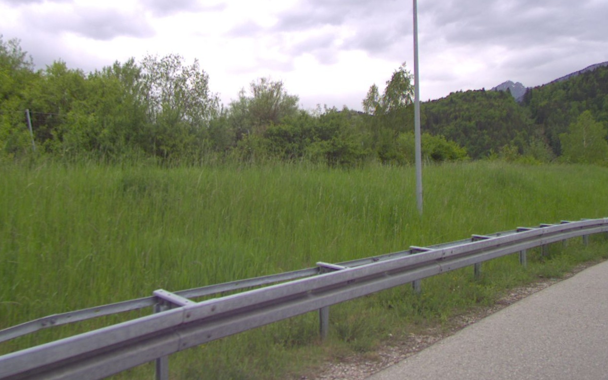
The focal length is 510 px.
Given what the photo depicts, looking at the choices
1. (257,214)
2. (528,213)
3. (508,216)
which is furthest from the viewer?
(528,213)

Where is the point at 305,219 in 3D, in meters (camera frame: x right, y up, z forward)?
(0.00, -0.50, 9.13)

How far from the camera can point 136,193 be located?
24.3 ft

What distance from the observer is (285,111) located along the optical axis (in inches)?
846

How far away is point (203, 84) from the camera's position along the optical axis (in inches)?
726

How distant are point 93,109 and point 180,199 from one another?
23.4ft

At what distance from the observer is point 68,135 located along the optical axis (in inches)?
483

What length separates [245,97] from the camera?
22.2 meters

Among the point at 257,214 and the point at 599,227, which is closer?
the point at 257,214

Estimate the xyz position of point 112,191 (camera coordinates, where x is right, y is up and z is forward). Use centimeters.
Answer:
(-296, -2, 750)

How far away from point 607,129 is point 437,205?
66.7 meters

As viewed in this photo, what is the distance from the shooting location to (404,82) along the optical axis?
5269 cm

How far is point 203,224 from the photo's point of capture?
7.62m

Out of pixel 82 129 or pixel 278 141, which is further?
pixel 278 141

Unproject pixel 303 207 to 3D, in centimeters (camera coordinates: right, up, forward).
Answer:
(-4, -32, 970)

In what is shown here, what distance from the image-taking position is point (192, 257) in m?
6.17

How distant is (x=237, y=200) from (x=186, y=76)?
12.7 metres

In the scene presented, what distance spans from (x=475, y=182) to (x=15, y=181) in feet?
48.3

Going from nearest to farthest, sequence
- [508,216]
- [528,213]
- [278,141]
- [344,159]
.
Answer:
[508,216], [528,213], [278,141], [344,159]

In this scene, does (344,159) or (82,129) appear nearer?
(82,129)

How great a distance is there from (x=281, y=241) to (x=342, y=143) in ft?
43.0

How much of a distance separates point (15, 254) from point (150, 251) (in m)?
1.50

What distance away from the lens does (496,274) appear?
8835 mm
